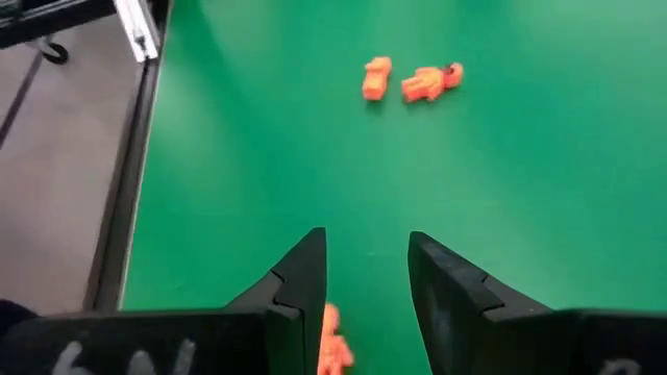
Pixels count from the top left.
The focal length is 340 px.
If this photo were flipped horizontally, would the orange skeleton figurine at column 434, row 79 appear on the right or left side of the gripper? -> left
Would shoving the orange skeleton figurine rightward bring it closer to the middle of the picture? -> no
